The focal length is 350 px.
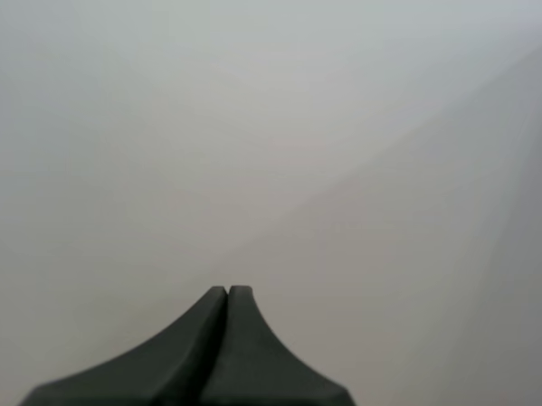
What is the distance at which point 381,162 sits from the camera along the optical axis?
442 millimetres

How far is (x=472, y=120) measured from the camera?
45.5 cm

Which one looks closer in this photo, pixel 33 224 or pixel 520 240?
pixel 33 224

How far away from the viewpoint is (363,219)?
44.0 centimetres

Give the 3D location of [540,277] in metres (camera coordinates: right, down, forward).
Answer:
(0.359, 0.099, 0.463)

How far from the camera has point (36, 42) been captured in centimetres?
40.7

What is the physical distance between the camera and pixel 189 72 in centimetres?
41.9

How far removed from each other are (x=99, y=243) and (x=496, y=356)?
525 mm

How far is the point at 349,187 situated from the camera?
0.438 meters

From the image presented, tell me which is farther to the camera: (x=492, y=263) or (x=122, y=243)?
(x=492, y=263)

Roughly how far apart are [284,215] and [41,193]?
11.31 inches

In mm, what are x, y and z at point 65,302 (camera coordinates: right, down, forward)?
(-244, 118, 412)

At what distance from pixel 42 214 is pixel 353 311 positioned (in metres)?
0.393

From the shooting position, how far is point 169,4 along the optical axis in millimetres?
419

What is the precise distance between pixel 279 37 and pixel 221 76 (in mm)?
86

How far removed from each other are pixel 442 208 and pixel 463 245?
0.056 m

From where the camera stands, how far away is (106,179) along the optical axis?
0.412 metres

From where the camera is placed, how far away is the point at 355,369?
439 millimetres

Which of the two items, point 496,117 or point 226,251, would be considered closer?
point 226,251

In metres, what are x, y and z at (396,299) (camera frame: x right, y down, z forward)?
(0.160, 0.123, 0.444)

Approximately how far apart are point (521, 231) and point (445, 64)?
0.242 metres
